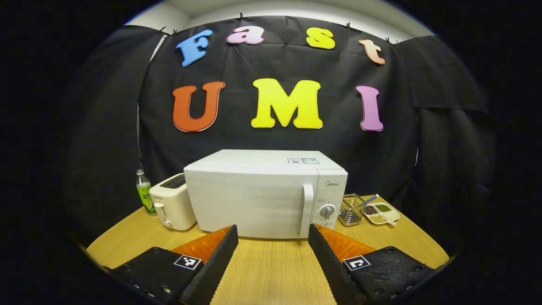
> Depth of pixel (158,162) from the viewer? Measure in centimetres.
69 centimetres
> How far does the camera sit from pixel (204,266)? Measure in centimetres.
6 centimetres
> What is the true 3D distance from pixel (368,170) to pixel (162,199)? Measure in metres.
0.91 metres
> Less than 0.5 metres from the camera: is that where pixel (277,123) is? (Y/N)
N
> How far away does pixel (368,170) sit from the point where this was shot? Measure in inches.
27 inches
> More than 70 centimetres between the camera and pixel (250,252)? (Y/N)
N
